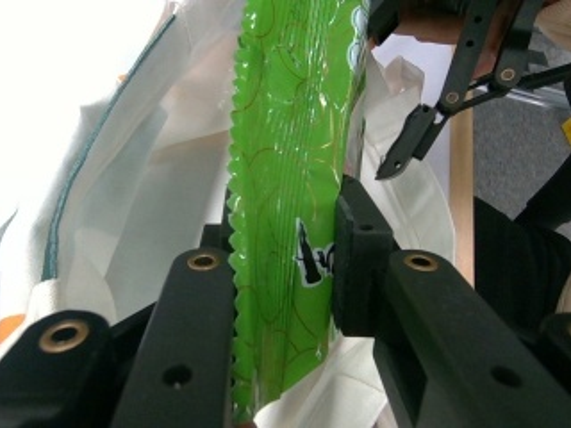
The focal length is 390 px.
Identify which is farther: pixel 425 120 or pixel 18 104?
pixel 18 104

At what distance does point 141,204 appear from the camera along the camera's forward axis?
286 millimetres

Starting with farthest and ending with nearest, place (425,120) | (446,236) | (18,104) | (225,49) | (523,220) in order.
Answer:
(523,220), (18,104), (225,49), (446,236), (425,120)

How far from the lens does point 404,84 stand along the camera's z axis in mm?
270

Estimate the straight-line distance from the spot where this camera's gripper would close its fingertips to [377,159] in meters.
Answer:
0.163

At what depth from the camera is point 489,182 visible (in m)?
1.143

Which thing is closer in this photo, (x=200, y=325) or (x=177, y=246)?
(x=200, y=325)

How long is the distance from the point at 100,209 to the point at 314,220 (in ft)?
0.544

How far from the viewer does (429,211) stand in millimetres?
248

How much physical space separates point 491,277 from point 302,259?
1.323 feet

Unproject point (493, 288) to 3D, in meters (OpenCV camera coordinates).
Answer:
(0.221, 0.079, 0.423)

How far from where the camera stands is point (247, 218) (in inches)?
3.30

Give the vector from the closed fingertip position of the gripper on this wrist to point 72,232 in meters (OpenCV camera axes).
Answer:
(-0.110, 0.007, 0.075)

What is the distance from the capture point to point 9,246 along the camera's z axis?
18.9 cm

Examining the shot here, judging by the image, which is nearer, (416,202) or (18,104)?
(416,202)

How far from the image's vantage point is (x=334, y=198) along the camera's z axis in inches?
3.72

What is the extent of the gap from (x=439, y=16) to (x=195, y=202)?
199mm

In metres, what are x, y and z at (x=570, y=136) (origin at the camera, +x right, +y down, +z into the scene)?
(0.908, -0.249, 1.283)

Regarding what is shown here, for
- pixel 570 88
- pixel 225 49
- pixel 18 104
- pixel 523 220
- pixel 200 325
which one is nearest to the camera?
pixel 200 325

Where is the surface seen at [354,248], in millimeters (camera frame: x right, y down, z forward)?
(14, 7, 83)

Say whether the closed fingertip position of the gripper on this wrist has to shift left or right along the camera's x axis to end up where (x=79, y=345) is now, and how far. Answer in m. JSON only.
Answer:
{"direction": "left", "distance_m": 0.035}

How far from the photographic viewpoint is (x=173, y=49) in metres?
0.200

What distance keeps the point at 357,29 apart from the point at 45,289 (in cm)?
12.5

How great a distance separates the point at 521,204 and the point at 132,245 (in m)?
1.169

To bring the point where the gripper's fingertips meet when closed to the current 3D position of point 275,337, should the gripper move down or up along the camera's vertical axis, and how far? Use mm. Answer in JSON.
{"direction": "down", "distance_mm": 27}

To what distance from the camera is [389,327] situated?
0.263 feet
